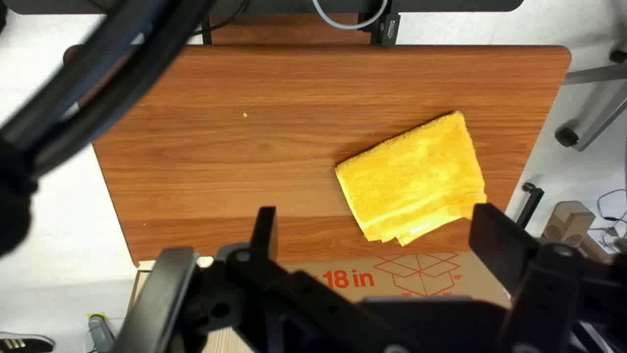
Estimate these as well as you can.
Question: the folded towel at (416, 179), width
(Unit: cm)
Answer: Something like 18.6 centimeters.

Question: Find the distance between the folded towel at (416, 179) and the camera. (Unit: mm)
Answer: 507 millimeters or so.

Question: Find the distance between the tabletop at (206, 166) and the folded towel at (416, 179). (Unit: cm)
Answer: ~29.1 centimeters

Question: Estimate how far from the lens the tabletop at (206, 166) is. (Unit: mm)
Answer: Maybe 487 millimeters.

